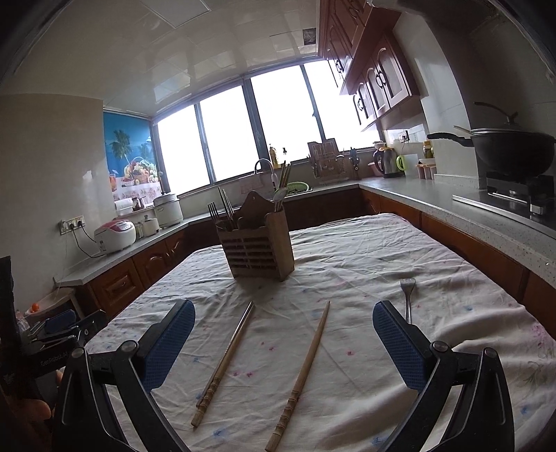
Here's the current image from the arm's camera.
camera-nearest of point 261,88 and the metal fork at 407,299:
metal fork at 407,299
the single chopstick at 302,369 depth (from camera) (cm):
20
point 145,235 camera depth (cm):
149
